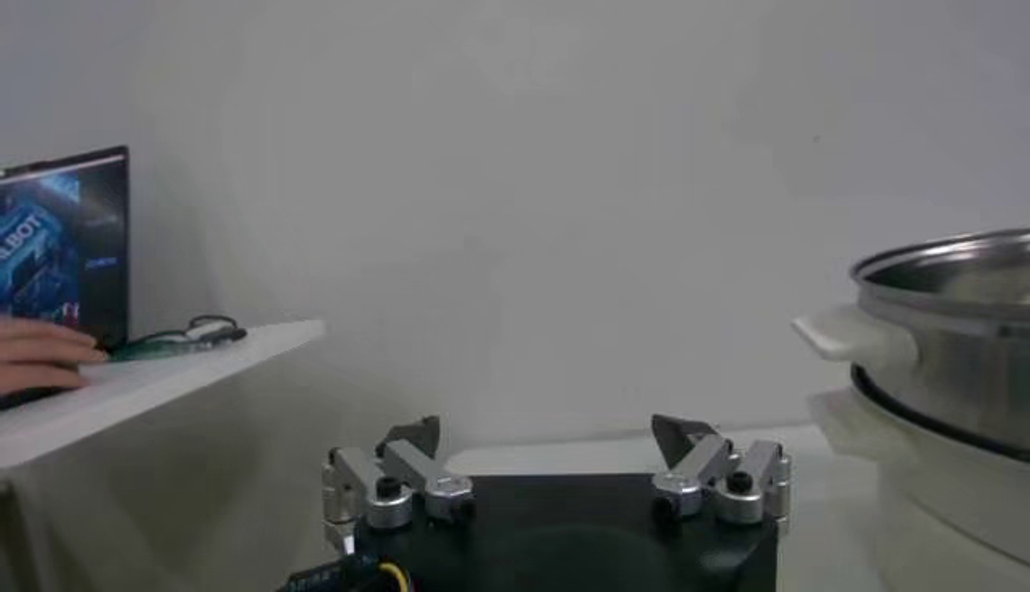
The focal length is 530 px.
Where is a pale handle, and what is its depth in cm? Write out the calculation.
Location: (848, 335)
Edges: (794, 323), (917, 348)
Apparent span = √((917 − 794)² + (348 − 323)²) = 126 px
Physical span ≈ 7.3 cm
Distance from the camera = focal length × physical span / apparent span = 530 × 7.3 / 126 = 30.7 cm
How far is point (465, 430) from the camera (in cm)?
70.9
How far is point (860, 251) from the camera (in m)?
0.59
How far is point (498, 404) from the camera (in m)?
0.69
